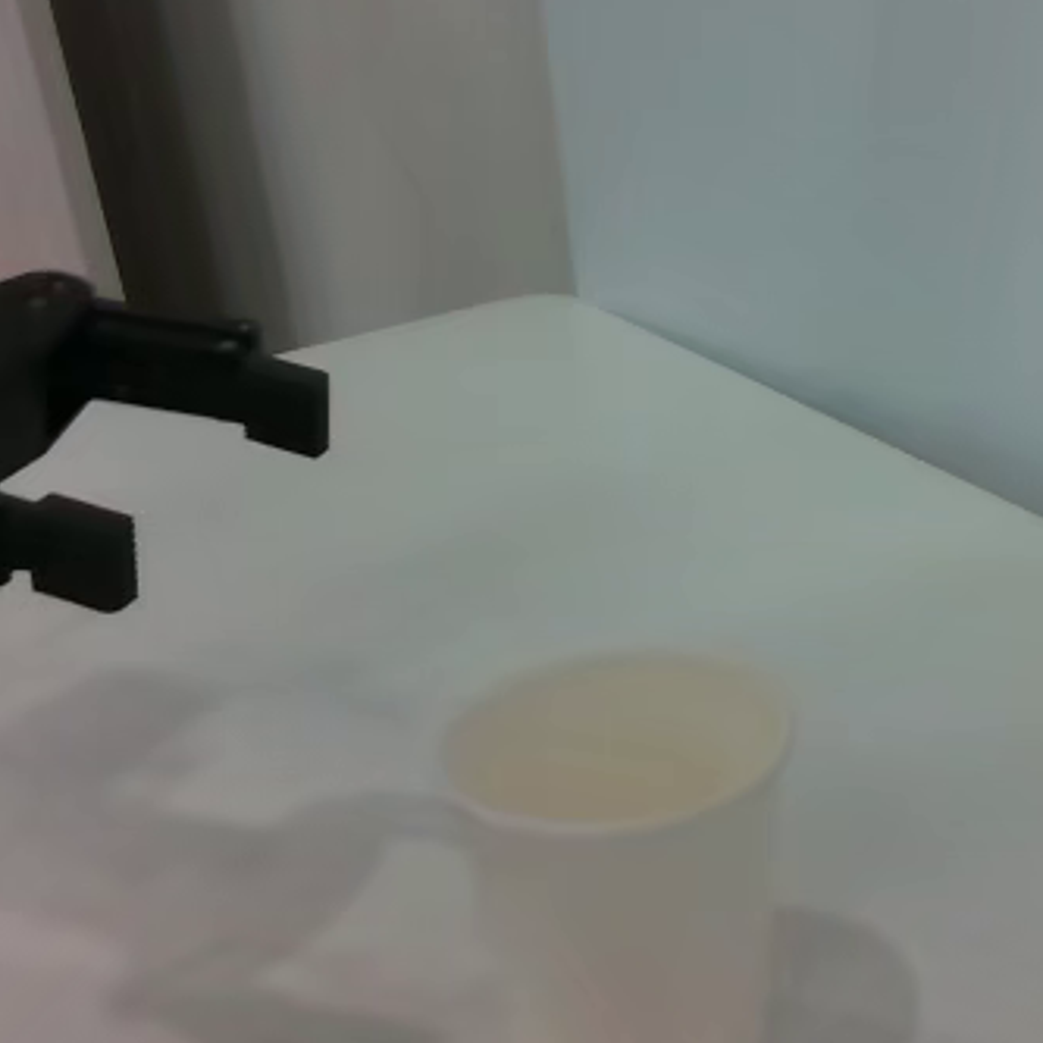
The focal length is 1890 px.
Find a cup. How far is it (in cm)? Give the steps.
Pixel: (615, 884)
Endpoints: (480, 895), (772, 895)
Size in the image = 772 - 480 = 292 px
True size ≈ 6.0 cm
Distance from the camera = focal length · true size / size in the image = 1890 · 6.0 / 292 = 38.8 cm
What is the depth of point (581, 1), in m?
0.815
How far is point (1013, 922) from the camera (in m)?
0.452
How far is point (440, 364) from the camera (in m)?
0.830
